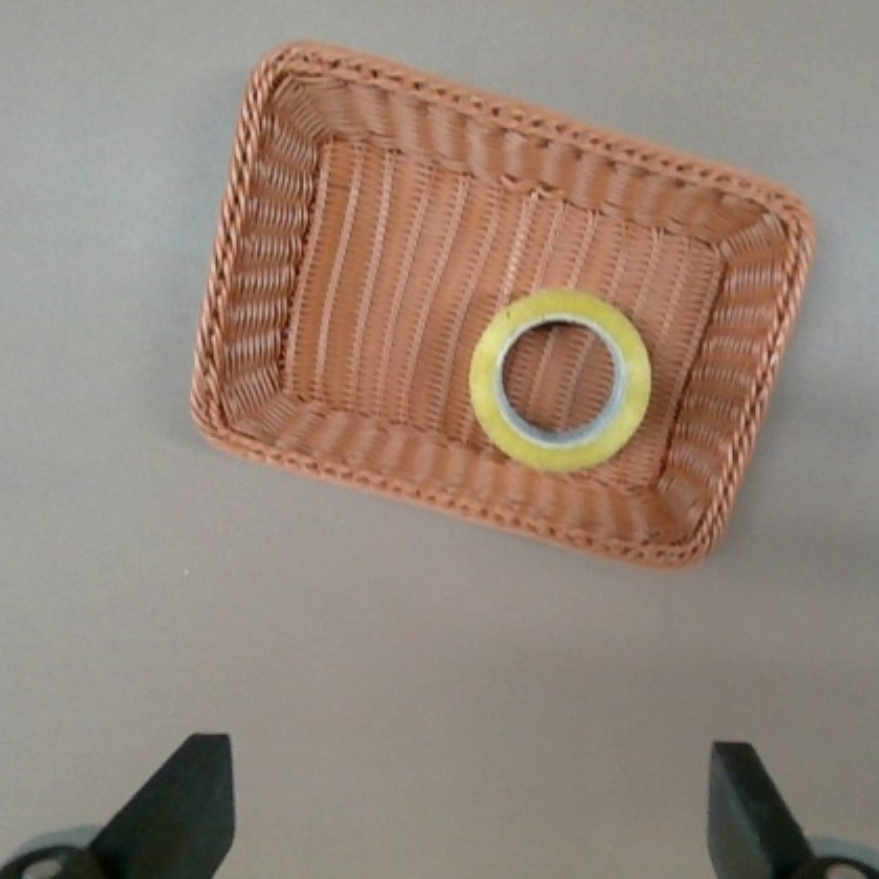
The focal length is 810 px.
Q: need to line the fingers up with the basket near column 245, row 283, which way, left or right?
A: left
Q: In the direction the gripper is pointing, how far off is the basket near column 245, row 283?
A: 35.0 centimetres
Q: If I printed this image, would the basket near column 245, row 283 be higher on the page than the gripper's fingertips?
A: yes
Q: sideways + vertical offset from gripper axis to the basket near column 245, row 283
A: left by 16.2 centimetres, then up by 15.3 centimetres
